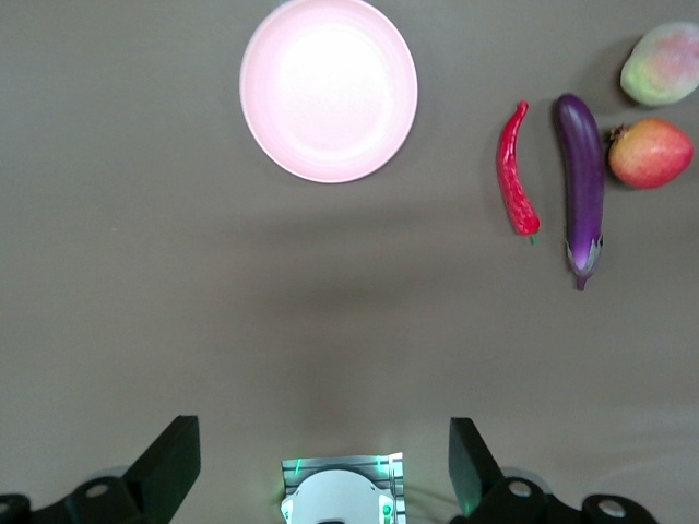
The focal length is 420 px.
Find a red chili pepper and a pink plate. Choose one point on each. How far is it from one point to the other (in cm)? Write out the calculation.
Red chili pepper: at (520, 210), depth ~ 52.1 cm
Pink plate: at (329, 79), depth ~ 47.6 cm
Gap in the image plane ~ 27.3 cm
Depth gap = 52.1 - 47.6 = 4.5 cm
Distance = sqrt(gap in the image plane**2 + depth gap**2) = sqrt(27.3**2 + 4.5**2) = 27.7 cm
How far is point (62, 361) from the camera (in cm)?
61.2
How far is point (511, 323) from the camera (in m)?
0.587
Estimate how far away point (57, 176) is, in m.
0.522
